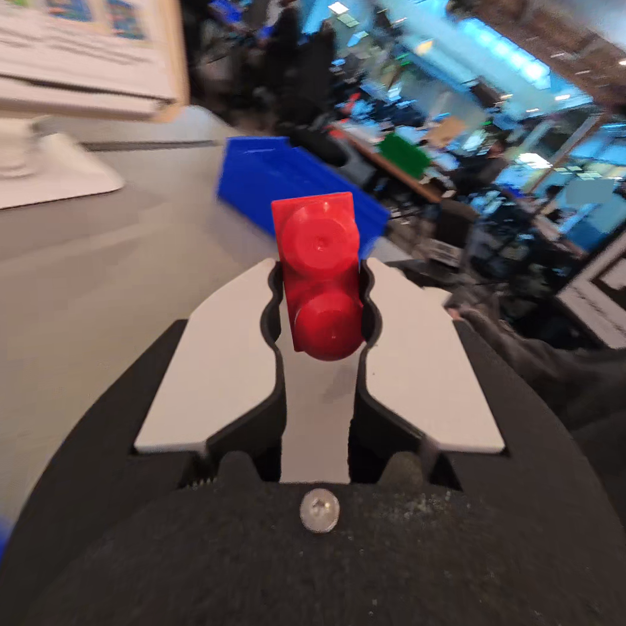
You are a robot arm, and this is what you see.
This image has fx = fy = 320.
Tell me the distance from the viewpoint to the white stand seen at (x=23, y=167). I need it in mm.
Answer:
Roughly 377 mm.
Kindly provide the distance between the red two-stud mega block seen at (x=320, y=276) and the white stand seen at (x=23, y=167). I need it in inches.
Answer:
That's roughly 18.2 in.
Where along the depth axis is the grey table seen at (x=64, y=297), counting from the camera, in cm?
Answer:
30.8 cm, roughly.
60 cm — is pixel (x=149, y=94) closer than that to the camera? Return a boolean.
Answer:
true
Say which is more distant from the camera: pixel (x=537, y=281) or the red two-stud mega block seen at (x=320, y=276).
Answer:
pixel (x=537, y=281)
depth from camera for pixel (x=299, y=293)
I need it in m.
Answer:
The depth is 0.124 m.
